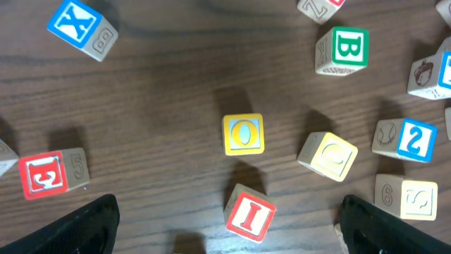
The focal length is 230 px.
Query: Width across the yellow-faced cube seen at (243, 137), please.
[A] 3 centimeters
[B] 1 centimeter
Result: [A] 3 centimeters
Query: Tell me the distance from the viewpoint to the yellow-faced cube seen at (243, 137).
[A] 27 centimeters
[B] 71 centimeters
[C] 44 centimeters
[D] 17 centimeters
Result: [D] 17 centimeters
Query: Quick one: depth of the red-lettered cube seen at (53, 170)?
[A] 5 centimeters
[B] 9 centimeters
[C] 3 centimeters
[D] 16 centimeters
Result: [D] 16 centimeters
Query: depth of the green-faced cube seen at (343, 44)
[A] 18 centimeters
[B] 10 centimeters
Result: [A] 18 centimeters
